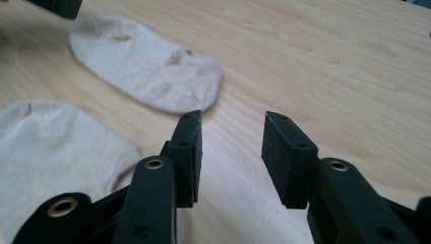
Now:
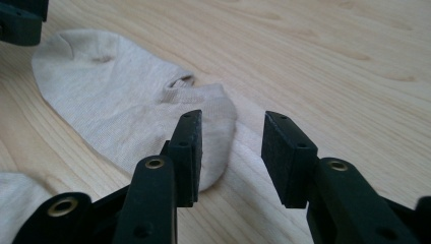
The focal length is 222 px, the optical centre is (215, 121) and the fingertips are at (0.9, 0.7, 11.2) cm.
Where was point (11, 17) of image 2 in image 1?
out of view
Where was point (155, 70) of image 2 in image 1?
[163, 46]
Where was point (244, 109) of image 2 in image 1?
[228, 74]
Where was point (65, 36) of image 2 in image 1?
[96, 19]
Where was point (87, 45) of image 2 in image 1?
[111, 28]
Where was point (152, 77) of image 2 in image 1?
[162, 50]
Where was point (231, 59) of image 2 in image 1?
[218, 45]
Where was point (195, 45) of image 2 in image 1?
[192, 35]
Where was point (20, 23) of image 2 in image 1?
[66, 0]
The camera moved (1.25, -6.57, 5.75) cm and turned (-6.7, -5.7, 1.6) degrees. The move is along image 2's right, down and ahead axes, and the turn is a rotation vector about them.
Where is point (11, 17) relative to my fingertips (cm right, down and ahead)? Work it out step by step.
Match in image 1: out of view, so can't triangulate
Depth by eye ~ 14.2 cm
Right of the camera = (x - centre x) * depth / focal length = (11 - 215) * 14.2 / 222 = -13.0 cm
Down from the camera = (y - centre y) * depth / focal length = (17 - 121) * 14.2 / 222 = -6.7 cm
Offset = (right, down, depth) - fingertips = (-13.0, -6.7, 14.2) - (0.9, 0.7, 11.2) = (-13.9, -7.4, 3.0) cm
Between the fingers? no
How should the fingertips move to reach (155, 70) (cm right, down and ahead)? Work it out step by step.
Match in image 1: (163, 46)
Lens distortion: small
Without the rotation = (163, 46) rotated by (6.7, 5.7, -1.6) degrees = (181, 19)
Shift in y = 19 - 70 = -51 px
Pixels from centre = 19 - 121 = -102 px
Depth = (focal length * move down - pixels from centre * move ahead) / shift = (222 * (-6.57) - (-102) * 5.75) / (-51) = (-1458.54 - (-586.5)) / (-51) = -872.04 / (-51) = 17.1 cm
Right of the camera = (x - centre x) * depth / focal length = (155 - 215) * 17.1 / 222 = -4.6 cm
Down from the camera = (y - centre y) * depth / focal length = (70 - 121) * 17.1 / 222 = -3.9 cm
Offset = (right, down, depth) - fingertips = (-4.6, -3.9, 17.1) - (0.9, 0.7, 11.2) = (-5.5, -4.6, 5.9) cm
Between the fingers? no
